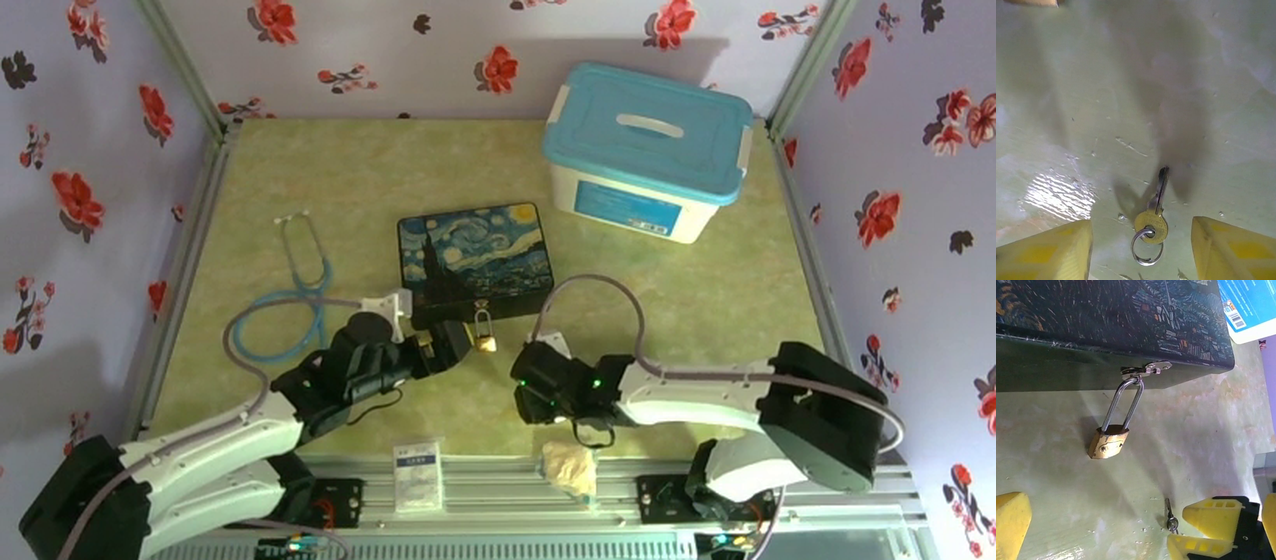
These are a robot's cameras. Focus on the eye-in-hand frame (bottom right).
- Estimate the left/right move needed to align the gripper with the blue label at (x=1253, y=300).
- 17.9 centimeters right
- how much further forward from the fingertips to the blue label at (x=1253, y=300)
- 37.4 centimeters
